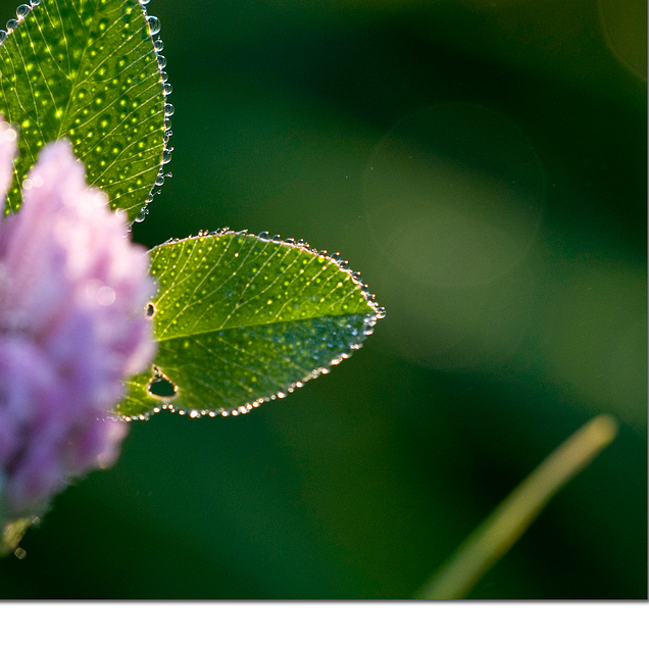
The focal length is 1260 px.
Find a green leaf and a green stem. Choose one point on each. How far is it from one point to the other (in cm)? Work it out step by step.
Green leaf: pixel (245, 322), depth ~ 6.0 cm
Green stem: pixel (518, 512), depth ~ 9.2 cm
Gap in the image plane ~ 2.7 cm
Depth gap = 9.2 - 6.0 = 3.2 cm
Distance = sqrt(gap in the image plane**2 + depth gap**2) = sqrt(2.7**2 + 3.2**2) = 4.2 cm
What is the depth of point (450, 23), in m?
0.100
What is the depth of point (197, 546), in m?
0.097
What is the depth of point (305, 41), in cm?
10.3
